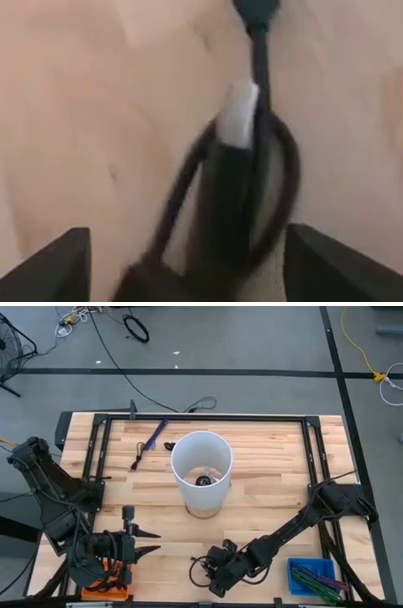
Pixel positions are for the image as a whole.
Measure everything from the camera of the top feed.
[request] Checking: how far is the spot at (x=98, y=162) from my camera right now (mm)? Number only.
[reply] 134
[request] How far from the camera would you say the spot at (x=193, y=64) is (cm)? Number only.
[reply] 13.4
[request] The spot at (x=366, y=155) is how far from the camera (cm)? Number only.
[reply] 11.9
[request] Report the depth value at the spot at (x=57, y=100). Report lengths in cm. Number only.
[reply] 14.1
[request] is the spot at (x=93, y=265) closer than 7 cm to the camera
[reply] No.
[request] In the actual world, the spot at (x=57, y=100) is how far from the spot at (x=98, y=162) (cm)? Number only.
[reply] 2.2
